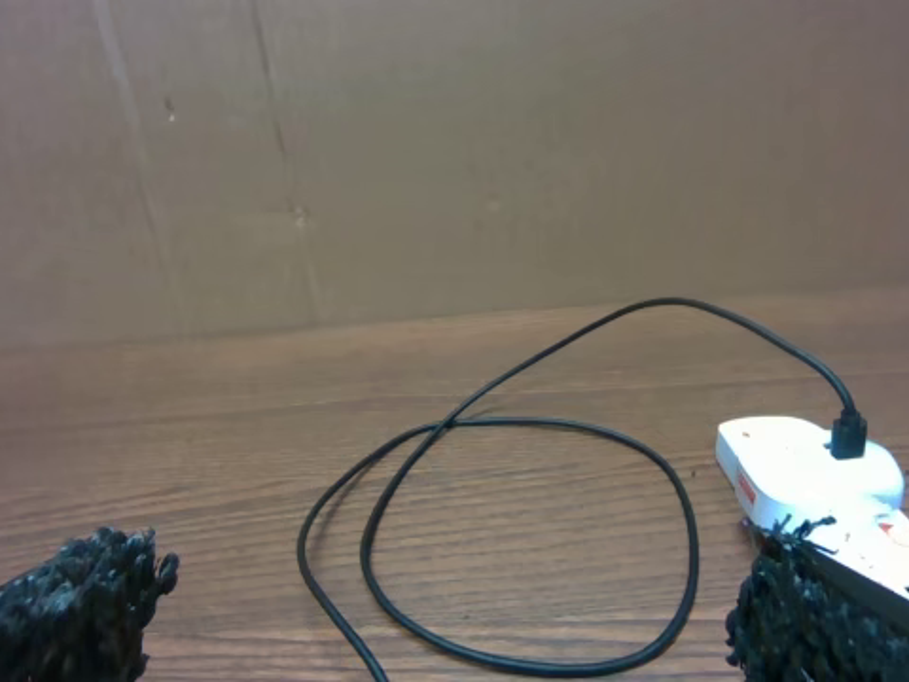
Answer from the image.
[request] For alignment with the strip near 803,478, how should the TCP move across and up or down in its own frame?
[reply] Right 16.4 centimeters, down 11.0 centimeters
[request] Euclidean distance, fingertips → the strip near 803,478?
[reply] Approximately 25.9 centimeters
